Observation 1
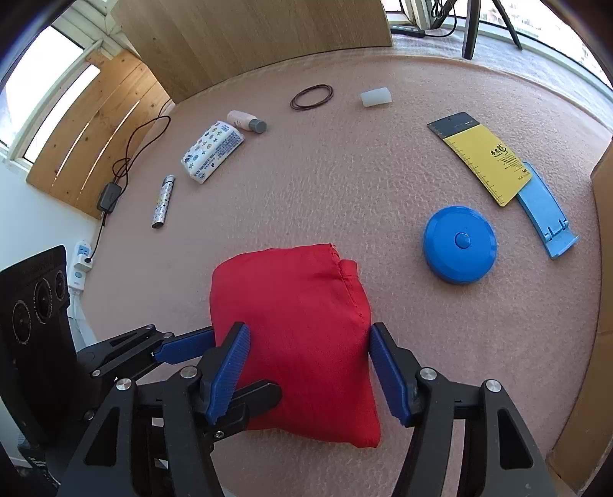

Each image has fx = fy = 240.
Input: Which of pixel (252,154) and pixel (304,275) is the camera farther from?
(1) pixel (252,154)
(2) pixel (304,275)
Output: (1) pixel (252,154)
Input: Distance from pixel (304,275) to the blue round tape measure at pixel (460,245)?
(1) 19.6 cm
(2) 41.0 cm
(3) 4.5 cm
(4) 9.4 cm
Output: (4) 9.4 cm
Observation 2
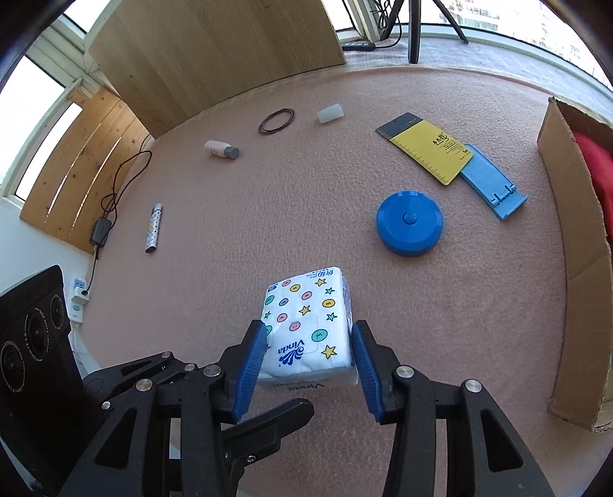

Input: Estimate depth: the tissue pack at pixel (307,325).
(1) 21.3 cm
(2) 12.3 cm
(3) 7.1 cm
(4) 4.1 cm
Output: (2) 12.3 cm
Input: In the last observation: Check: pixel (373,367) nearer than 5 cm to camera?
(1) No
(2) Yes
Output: (1) No
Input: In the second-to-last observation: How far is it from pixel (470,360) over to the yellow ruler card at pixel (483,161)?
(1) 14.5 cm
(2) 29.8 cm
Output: (1) 14.5 cm
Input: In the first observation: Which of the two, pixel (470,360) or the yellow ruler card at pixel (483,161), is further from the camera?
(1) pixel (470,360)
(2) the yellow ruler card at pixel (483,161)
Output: (2) the yellow ruler card at pixel (483,161)
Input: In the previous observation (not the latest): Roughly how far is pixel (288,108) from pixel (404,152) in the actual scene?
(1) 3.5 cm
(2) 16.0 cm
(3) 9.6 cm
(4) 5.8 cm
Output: (2) 16.0 cm
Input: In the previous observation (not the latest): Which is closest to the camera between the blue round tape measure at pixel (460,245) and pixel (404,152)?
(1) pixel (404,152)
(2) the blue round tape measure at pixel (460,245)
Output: (2) the blue round tape measure at pixel (460,245)
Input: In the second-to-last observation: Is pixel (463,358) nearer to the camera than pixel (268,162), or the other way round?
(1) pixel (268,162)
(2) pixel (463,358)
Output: (2) pixel (463,358)
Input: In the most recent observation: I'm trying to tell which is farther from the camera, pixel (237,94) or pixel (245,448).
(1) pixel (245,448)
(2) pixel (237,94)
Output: (2) pixel (237,94)
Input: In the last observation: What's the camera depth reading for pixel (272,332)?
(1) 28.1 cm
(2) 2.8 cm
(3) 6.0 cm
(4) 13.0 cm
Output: (4) 13.0 cm
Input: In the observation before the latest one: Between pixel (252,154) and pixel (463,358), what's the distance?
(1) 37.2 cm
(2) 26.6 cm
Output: (2) 26.6 cm
